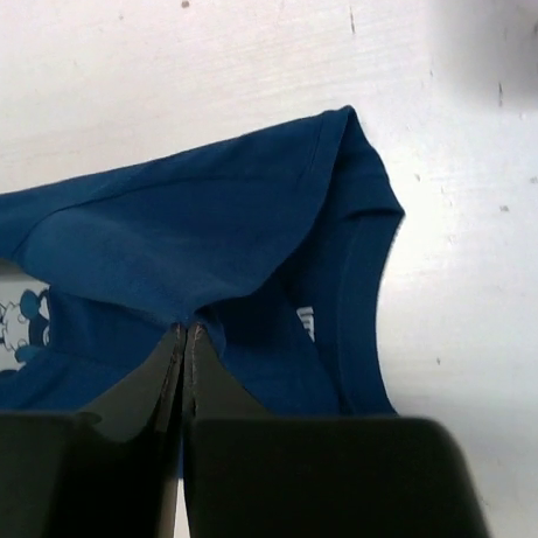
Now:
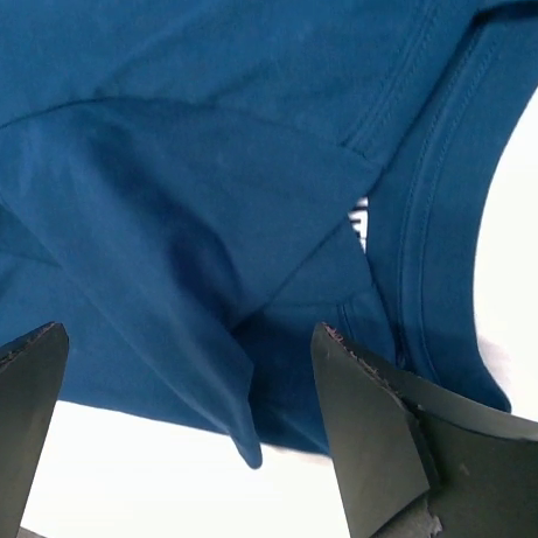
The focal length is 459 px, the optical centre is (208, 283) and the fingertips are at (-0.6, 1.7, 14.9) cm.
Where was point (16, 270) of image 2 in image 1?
[71, 366]
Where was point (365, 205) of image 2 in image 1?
[311, 312]
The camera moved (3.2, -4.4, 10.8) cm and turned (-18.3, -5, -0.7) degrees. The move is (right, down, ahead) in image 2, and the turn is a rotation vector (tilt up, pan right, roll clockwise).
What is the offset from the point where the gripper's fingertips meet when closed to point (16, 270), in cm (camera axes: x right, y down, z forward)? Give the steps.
Same point in image 1: (71, 366)
Lens distortion: small
Without the rotation = (71, 366) rotated by (18.3, 5, 0.7) degrees = (114, 216)
Shift in x = 114 - 16 = 98 px
Pixels from centre = 114 - 208 = -94 px
Depth = (focal length · move right - pixels from centre · move ahead) / shift = (459 · 3.2 - (-94) · 10.8) / 98 = (1468.8 - (-1015.2)) / 98 = 2484 / 98 = 25.3 cm
Right of the camera = (x - centre x) · depth / focal length = (16 - 208) · 25.3 / 459 = -10.6 cm
Down from the camera = (y - centre y) · depth / focal length = (270 - 283) · 25.3 / 459 = -0.7 cm
From the fingertips = (right, down, depth) - fingertips = (-10.6, -0.7, 25.3) - (-0.6, 1.7, 14.9) = (-10.0, -2.4, 10.4) cm
Between the fingers? no
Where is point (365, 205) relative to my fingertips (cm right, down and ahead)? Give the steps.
Same point in image 1: (311, 312)
Lens distortion: small
Without the rotation = (311, 312) rotated by (18.3, 5, 0.7) degrees = (359, 163)
Shift in y = 163 - 205 = -42 px
Pixels from centre = 163 - 283 = -120 px
Depth = (focal length · move down - pixels from centre · move ahead) / shift = (459 · (-4.4) - (-120) · 10.8) / (-42) = (-2019.6 - (-1296)) / (-42) = -723.6 / (-42) = 17.2 cm
Right of the camera = (x - centre x) · depth / focal length = (365 - 208) · 17.2 / 459 = 5.9 cm
Down from the camera = (y - centre y) · depth / focal length = (205 - 283) · 17.2 / 459 = -2.9 cm
From the fingertips = (right, down, depth) - fingertips = (5.9, -2.9, 17.2) - (-0.6, 1.7, 14.9) = (6.5, -4.6, 2.3) cm
Between the fingers? no
